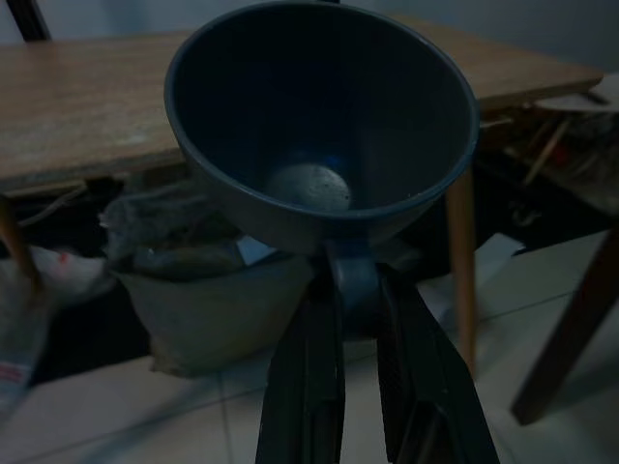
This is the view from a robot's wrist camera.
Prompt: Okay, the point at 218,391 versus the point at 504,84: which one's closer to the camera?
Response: The point at 504,84

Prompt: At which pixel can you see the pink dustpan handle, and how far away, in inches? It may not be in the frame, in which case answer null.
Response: null

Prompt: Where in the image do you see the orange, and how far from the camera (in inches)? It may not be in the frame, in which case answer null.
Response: null

